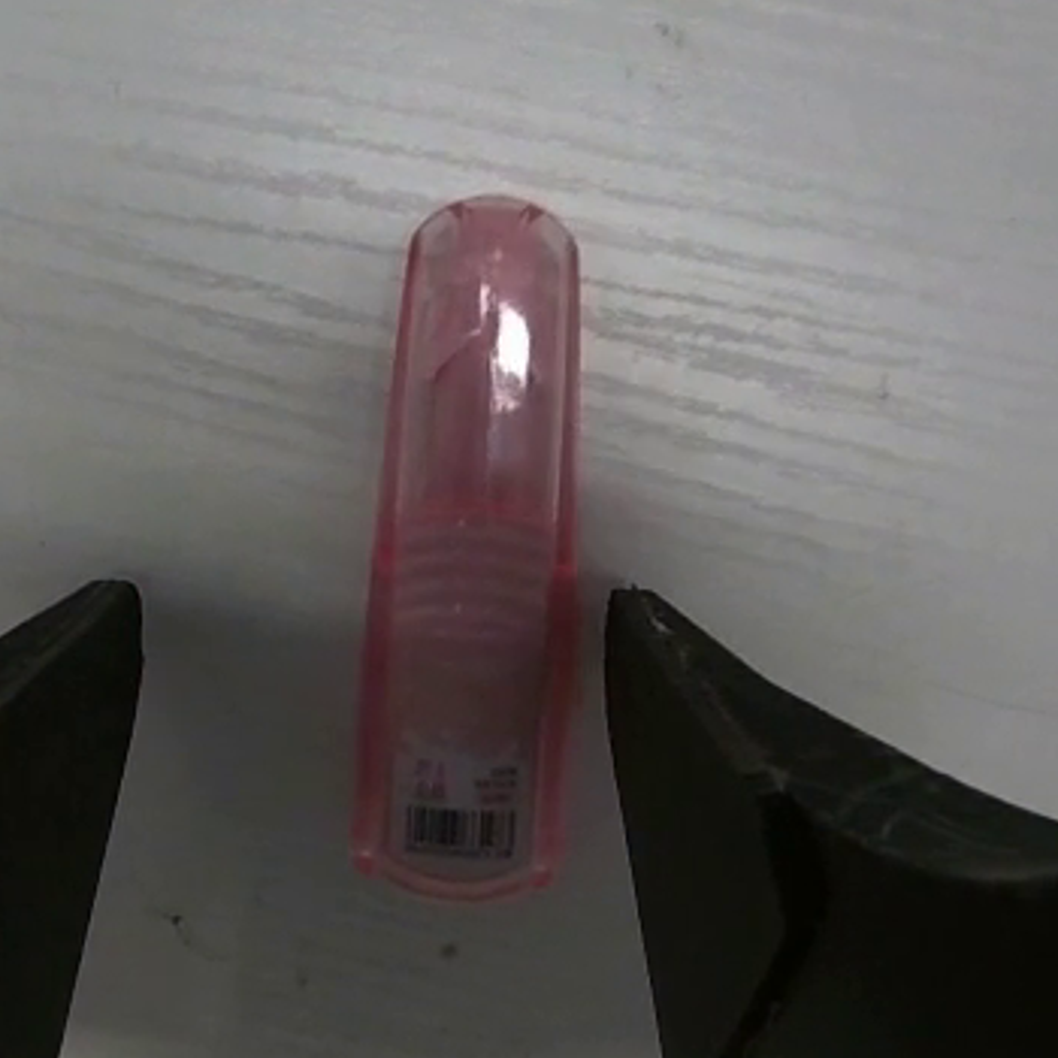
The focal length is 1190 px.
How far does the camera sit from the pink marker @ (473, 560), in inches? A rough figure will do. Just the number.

6

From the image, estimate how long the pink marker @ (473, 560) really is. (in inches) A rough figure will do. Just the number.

3

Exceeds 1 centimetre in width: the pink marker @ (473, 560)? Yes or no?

yes

